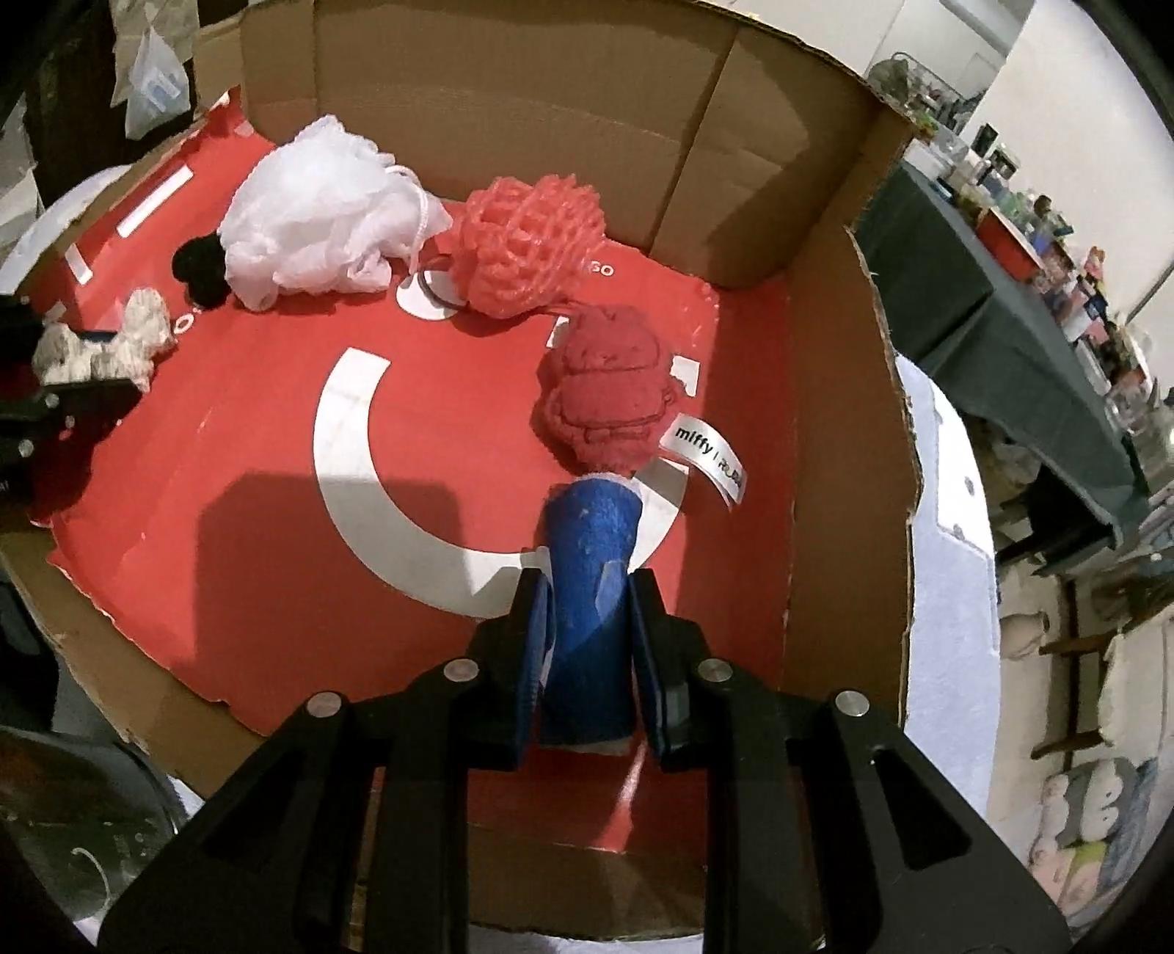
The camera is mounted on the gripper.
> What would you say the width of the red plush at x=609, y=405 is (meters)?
0.043
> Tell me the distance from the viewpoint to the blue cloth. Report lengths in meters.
0.126
